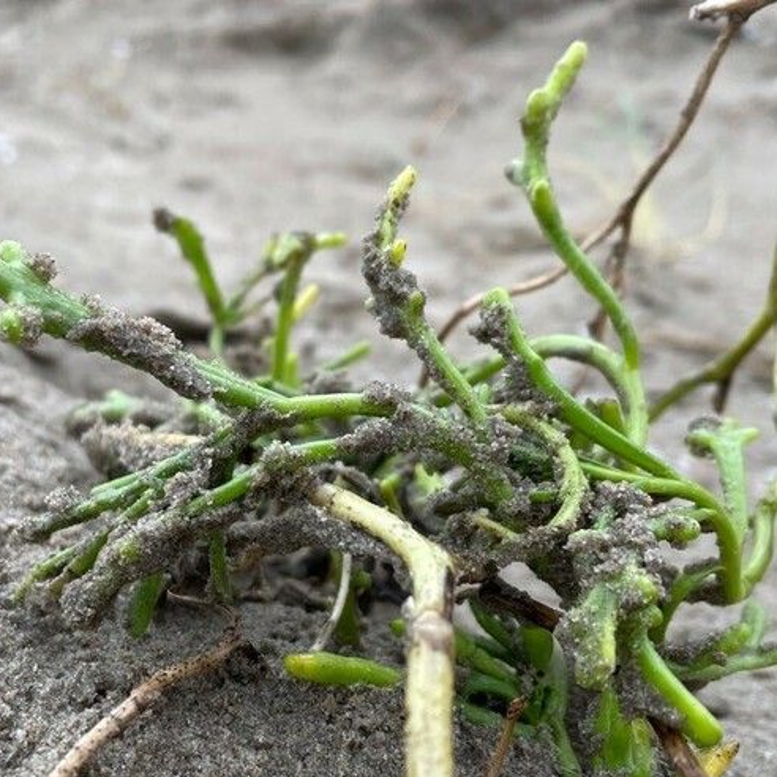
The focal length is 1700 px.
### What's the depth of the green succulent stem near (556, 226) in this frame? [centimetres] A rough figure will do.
About 21 centimetres.

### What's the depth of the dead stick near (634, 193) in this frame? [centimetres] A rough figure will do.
About 25 centimetres.

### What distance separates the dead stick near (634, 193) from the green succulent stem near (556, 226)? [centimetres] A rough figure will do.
About 4 centimetres.

